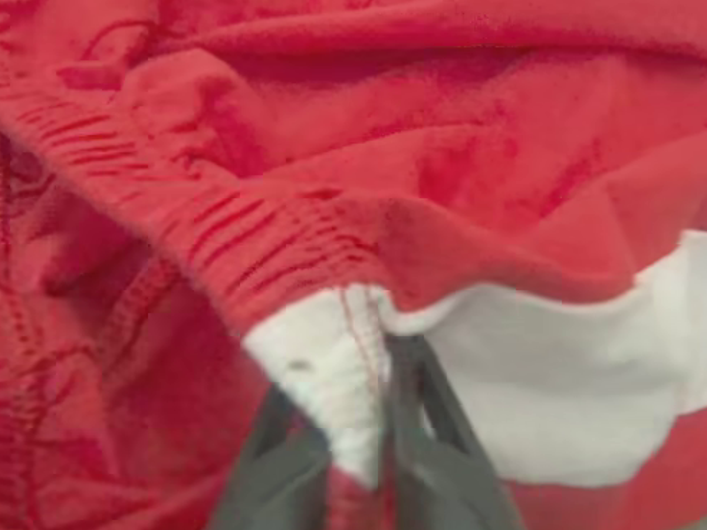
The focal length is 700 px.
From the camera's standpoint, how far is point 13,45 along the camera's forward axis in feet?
0.490

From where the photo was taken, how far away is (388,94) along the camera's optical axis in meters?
0.175

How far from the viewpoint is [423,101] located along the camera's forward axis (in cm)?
17.6

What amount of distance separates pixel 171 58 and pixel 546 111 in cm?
8.9

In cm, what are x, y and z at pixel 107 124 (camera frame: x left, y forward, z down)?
(4.6, 12.9, -2.6)

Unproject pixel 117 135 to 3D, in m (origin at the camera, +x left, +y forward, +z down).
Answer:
(0.043, 0.127, -0.023)

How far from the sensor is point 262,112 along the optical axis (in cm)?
15.7

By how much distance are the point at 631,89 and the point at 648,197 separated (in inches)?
1.85

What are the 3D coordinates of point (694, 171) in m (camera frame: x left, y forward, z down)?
(-0.075, 0.157, -0.020)

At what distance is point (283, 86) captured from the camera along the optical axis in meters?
0.171

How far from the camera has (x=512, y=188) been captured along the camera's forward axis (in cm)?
16.1

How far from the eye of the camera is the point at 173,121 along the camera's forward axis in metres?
0.135

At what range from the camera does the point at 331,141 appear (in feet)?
0.540

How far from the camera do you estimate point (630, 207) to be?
14.2 centimetres
